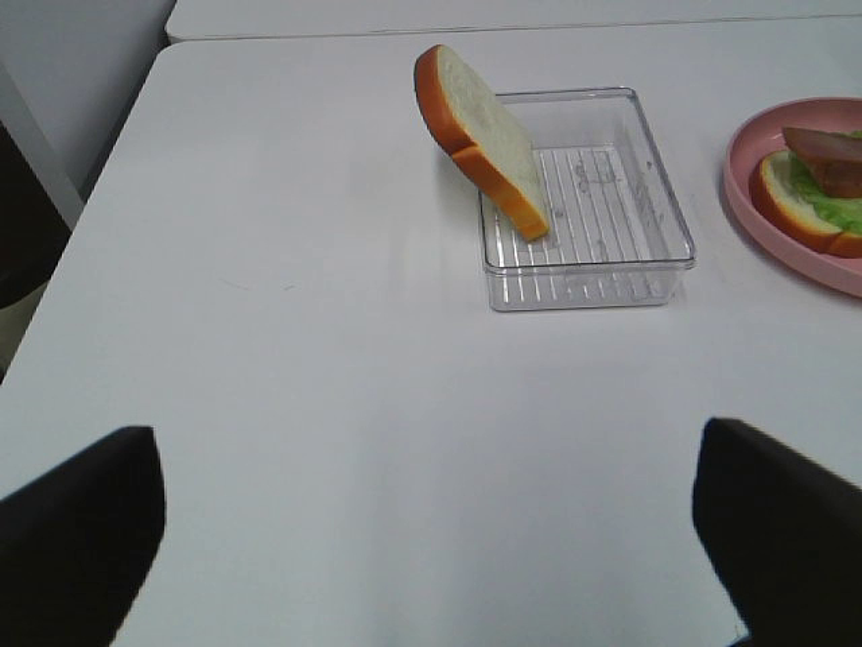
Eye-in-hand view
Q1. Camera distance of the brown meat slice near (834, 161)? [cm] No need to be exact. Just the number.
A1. 46

